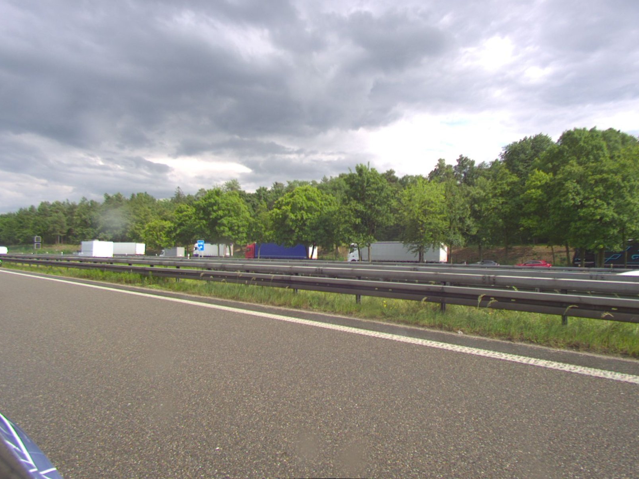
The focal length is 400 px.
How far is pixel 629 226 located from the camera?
2703 centimetres

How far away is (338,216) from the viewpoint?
149ft

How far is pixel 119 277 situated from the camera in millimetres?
16226

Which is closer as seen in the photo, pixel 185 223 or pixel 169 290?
pixel 169 290

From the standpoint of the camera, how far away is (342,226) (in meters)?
44.8

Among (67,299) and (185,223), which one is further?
(185,223)

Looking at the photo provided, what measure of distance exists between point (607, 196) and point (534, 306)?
28.9m

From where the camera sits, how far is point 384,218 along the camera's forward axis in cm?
4905

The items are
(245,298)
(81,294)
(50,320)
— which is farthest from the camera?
(81,294)

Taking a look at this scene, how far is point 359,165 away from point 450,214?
11.8 m

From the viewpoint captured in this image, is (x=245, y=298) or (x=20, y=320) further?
(x=245, y=298)

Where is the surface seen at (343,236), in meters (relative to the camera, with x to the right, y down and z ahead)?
(2.79, -0.32, 46.28)

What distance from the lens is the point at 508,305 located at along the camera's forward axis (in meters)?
6.28

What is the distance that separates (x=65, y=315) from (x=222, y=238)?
180 ft

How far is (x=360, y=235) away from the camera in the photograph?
4797 centimetres

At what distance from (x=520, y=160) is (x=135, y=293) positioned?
7127 centimetres

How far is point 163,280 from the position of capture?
14702 mm

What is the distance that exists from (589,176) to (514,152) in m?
46.5

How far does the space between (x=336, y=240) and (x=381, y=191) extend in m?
9.73

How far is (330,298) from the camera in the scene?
31.3 feet

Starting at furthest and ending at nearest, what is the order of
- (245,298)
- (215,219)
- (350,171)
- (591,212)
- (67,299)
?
(215,219) > (350,171) > (591,212) > (67,299) > (245,298)

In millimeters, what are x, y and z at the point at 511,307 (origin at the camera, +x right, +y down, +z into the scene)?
(3070, 1050, 6266)

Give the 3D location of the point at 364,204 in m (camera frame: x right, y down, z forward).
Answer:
(5.19, -3.91, 45.61)
